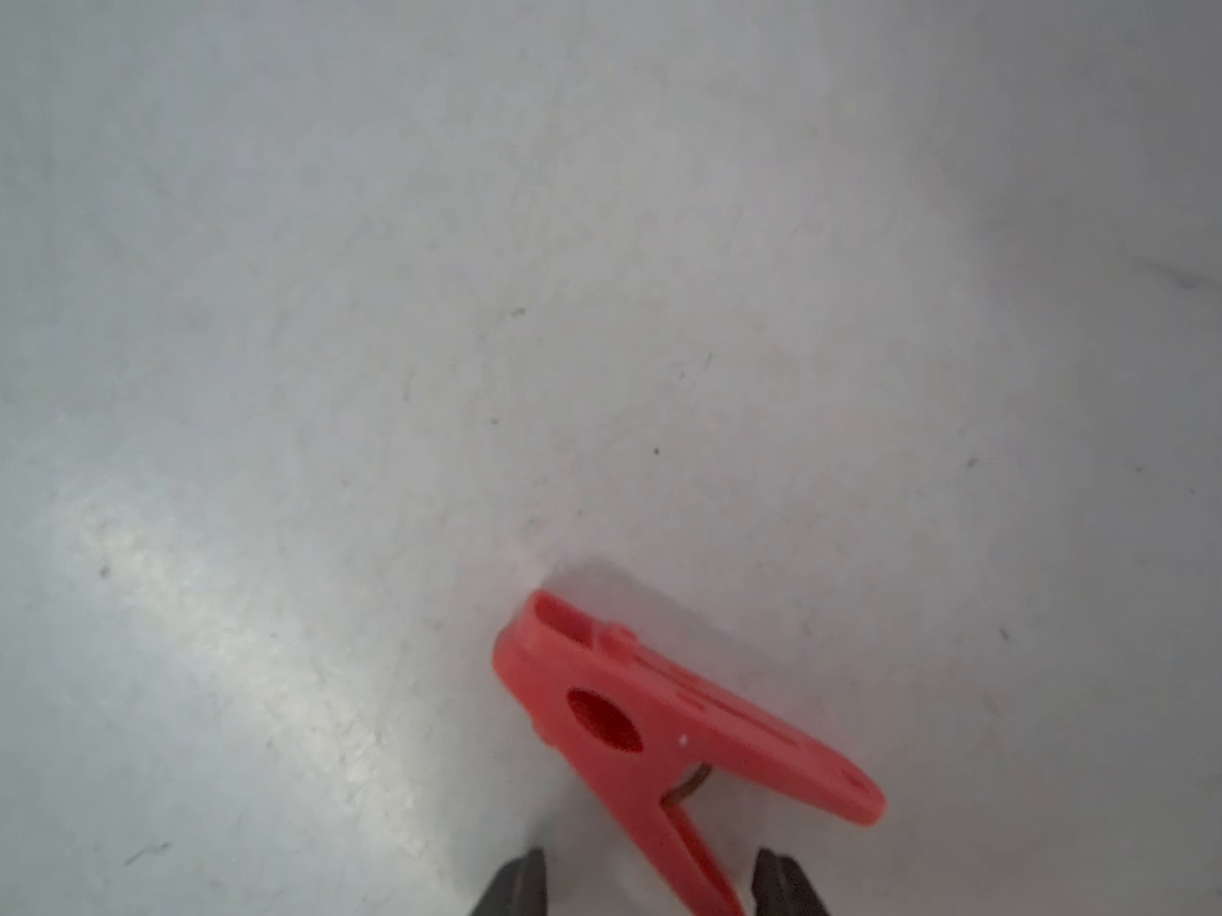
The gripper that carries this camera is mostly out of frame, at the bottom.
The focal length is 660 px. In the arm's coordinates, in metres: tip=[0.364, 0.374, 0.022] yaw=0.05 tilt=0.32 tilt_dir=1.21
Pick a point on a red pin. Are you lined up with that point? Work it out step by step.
Red pin: at (638, 722)
Going straight down, the gripper lands at: (654, 879)
Offset right in the image ~ -0.004 m
Offset up in the image ~ 0.028 m
Image right, in the arm's axes = (cos(yaw), sin(yaw)) = (cos(0.05), sin(0.05)) = (0.999, 0.050)
Image up, in the arm's axes = (-sin(yaw), cos(yaw)) = (-0.050, 0.999)
Move = offset right * image right + offset up * image up = -0.004 * (0.999, 0.050) + 0.028 * (-0.050, 0.999) = (-0.005, 0.028) m
Target = tip + move = (0.364, 0.374) + (-0.005, 0.028) = (0.359, 0.402) m
Distance to move = sqrt((-0.005)**2 + 0.028**2) = 0.028 m
Lined up (within 0.02 m)? 0.028 >= 0.02, so no
